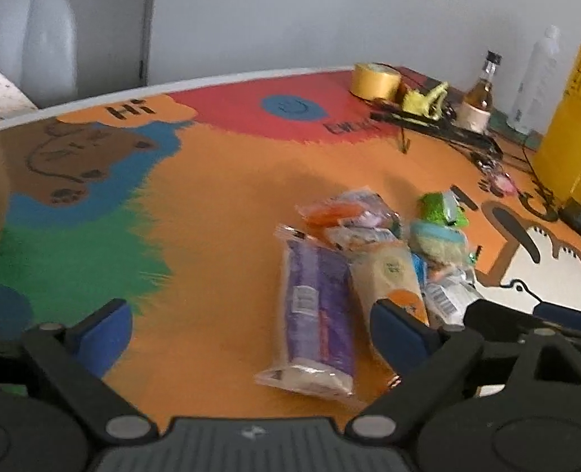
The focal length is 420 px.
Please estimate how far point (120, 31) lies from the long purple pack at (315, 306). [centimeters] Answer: Around 196.6 cm.
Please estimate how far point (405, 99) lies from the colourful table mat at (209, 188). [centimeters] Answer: Around 38.4 cm.
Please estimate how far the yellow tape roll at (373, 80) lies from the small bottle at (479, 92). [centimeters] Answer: Around 17.4 cm.
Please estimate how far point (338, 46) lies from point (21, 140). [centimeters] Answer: Around 98.4 cm.
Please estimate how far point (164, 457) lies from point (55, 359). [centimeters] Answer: Around 3.8 cm.
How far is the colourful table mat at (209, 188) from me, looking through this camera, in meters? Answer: It's roughly 0.369 m from the lens.
